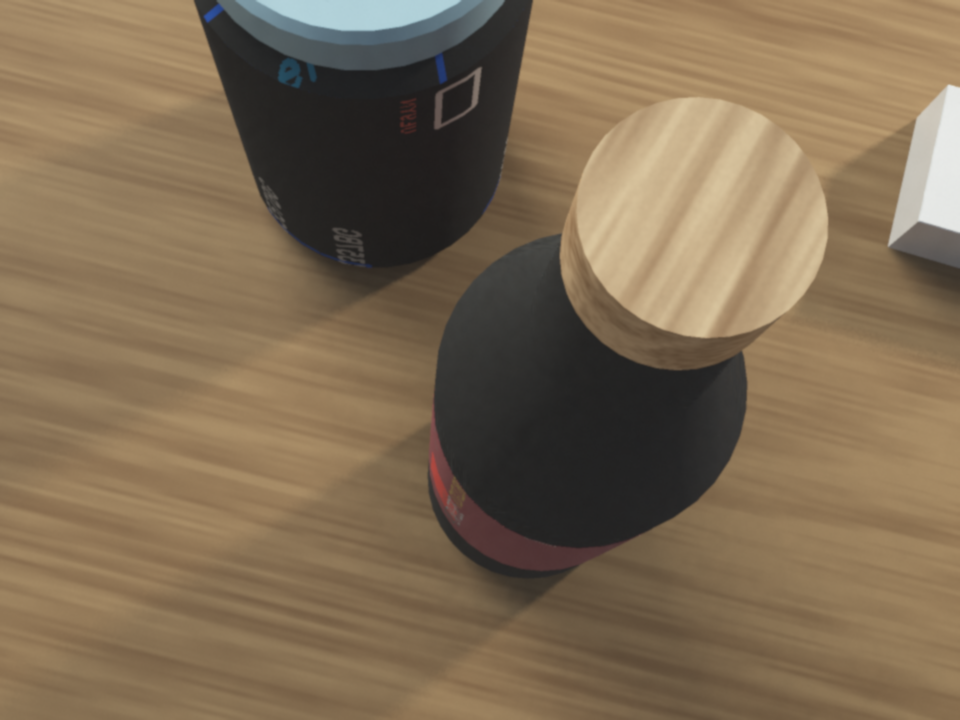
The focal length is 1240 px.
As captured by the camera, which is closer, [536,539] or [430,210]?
[536,539]

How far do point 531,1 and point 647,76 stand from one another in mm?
134

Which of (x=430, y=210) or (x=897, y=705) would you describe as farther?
(x=897, y=705)

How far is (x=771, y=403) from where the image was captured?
14.97 inches

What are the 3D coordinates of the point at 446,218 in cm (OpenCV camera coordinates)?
(-1.0, -4.0, 35.2)

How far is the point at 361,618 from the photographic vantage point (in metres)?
0.359

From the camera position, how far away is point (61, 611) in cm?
35.5

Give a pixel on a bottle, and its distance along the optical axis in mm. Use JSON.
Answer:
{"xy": [621, 340], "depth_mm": 154}

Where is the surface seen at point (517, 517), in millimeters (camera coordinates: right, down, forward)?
(7, 29, 231)

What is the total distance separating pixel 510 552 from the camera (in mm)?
291

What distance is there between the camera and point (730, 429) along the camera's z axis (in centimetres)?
22.5

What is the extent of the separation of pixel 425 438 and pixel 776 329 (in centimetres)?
11.4

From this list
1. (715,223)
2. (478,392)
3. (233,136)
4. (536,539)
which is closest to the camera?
(715,223)

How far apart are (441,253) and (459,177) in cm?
6.2

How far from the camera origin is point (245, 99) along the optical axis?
0.942ft

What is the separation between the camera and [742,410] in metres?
0.232

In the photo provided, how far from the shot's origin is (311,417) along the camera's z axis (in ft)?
1.220

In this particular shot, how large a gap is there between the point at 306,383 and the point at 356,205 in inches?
2.82
